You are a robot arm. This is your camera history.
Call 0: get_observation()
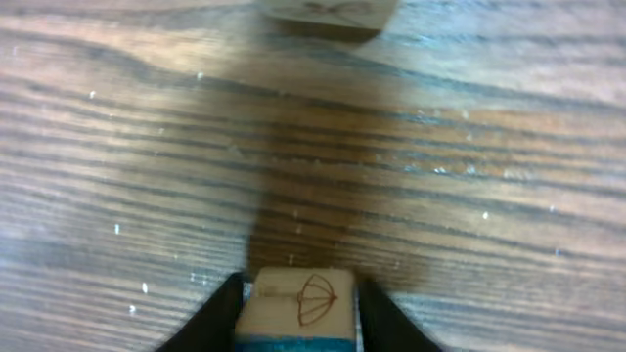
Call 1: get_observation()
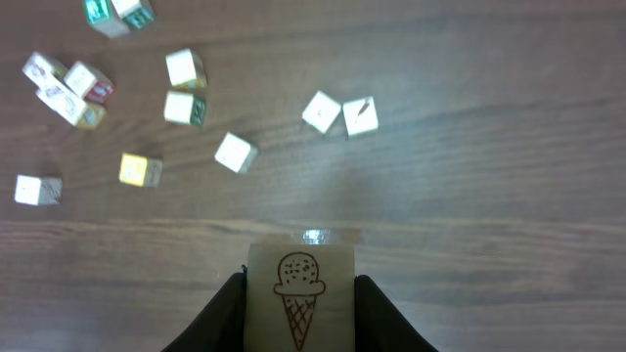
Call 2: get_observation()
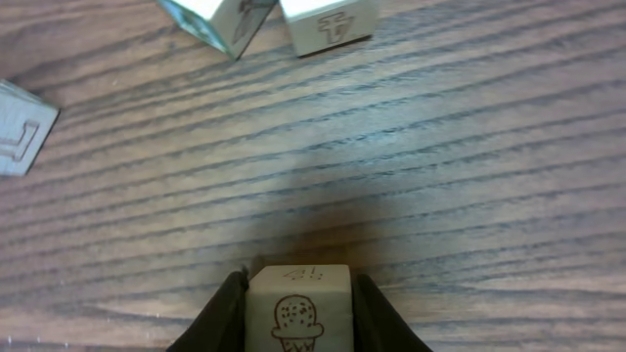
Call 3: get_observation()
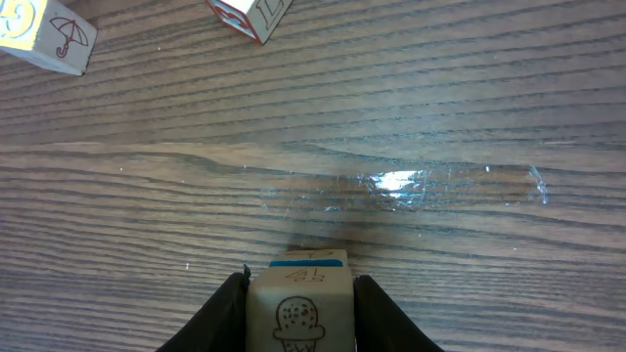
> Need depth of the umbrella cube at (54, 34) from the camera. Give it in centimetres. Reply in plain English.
The camera sees the umbrella cube at (54, 34) at a depth of 16.3cm.
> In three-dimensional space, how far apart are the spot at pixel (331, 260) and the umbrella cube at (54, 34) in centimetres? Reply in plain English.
Straight-line distance, the spot at pixel (331, 260) to the umbrella cube at (54, 34): 18.0cm.
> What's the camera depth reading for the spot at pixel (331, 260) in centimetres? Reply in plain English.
The camera is separated from the spot at pixel (331, 260) by 11.9cm.
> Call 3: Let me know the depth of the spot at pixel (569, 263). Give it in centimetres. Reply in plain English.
The depth of the spot at pixel (569, 263) is 13.7cm.
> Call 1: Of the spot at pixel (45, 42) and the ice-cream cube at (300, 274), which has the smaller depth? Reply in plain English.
Out of the spot at pixel (45, 42) and the ice-cream cube at (300, 274), closest to the camera is the ice-cream cube at (300, 274).
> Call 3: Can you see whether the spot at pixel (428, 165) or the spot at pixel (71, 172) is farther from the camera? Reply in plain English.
In terms of distance to the camera, between the spot at pixel (428, 165) and the spot at pixel (71, 172) the larger belongs to the spot at pixel (71, 172).
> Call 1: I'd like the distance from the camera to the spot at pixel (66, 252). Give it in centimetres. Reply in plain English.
The spot at pixel (66, 252) lies at roughly 39.0cm from the camera.
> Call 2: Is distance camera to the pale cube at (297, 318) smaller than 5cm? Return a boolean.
false
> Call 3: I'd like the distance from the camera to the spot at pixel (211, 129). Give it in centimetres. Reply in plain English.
The depth at the spot at pixel (211, 129) is 16.8cm.
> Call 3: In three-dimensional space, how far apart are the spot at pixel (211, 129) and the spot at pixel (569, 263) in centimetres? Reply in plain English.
Taking depth into account, the spot at pixel (211, 129) and the spot at pixel (569, 263) are 17.9cm apart.
